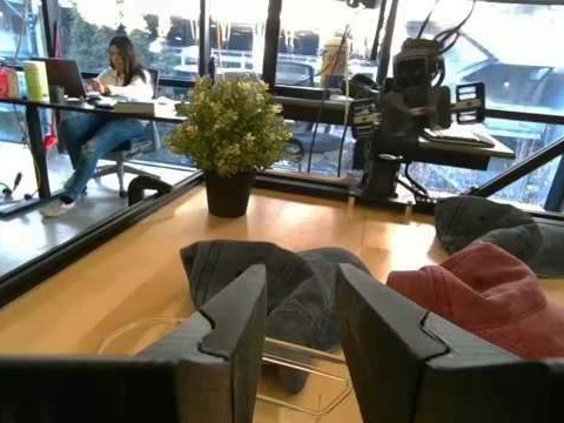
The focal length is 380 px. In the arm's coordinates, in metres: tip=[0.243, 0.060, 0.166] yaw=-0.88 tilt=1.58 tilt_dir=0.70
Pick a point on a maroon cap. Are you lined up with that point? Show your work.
Maroon cap: at (532, 323)
Spot straight below the gripper: below the picture
Error right in the picture ≈ 0.239 m
Error up in the picture ≈ 0.192 m
Picture right, in the arm's axes = (cos(yaw), sin(yaw)) = (cos(-0.88), sin(-0.88)) = (0.637, -0.771)
Picture up, in the arm's axes = (-sin(yaw), cos(yaw)) = (0.771, 0.637)
Move = error right × picture right + error up × picture up = 0.239 × (0.637, -0.771) + 0.192 × (0.771, 0.637) = (0.300, -0.062) m
Target = tip + move = (0.243, 0.060) + (0.300, -0.062) = (0.543, -0.002) m
Length of the move = √(0.300² + (-0.062)²) = 0.306 m
Lined up (within 0.02 m)? 0.306 ≥ 0.02, so no
